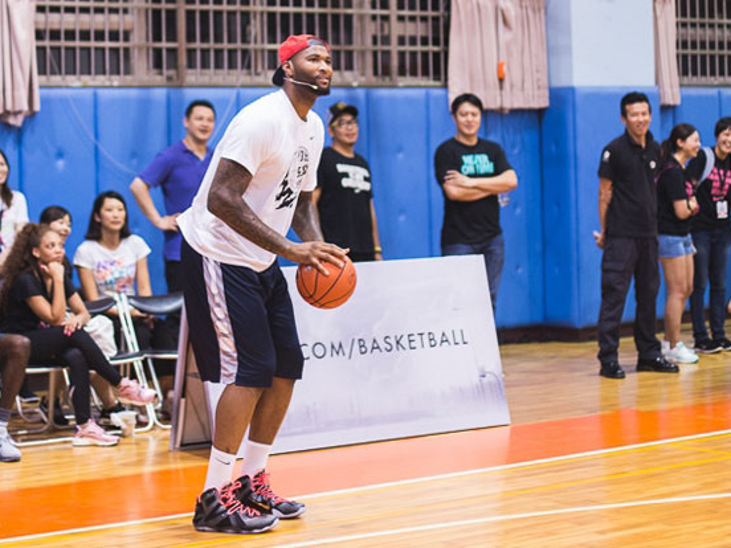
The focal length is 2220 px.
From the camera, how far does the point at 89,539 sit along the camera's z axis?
328 inches

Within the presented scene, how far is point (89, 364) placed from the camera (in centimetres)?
1266

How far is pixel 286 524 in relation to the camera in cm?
869

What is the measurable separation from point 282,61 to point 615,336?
749 cm

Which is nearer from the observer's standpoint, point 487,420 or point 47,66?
point 487,420

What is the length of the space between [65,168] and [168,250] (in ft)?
6.55

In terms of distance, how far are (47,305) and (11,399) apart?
850mm

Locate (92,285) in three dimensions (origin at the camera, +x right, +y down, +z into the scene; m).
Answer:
(-1.75, 0.07, 14.21)

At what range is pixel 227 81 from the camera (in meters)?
18.2

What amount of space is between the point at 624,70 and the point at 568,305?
7.47 feet

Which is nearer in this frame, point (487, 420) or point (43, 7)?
point (487, 420)

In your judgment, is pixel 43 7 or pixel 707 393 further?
pixel 43 7

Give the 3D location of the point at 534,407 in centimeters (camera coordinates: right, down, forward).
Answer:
(106, 84, 1397)

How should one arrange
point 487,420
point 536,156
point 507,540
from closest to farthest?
point 507,540 → point 487,420 → point 536,156

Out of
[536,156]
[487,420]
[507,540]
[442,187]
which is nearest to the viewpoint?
[507,540]

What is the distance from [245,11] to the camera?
18443 mm

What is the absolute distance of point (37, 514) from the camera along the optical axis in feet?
30.2

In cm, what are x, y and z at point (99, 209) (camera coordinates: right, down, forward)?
(-173, -42, 1447)

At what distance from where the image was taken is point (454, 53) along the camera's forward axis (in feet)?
65.0

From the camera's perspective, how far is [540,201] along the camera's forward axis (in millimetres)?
20859

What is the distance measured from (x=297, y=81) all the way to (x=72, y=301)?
458cm

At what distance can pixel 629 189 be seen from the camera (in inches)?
619

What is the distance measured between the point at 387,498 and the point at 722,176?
949 centimetres
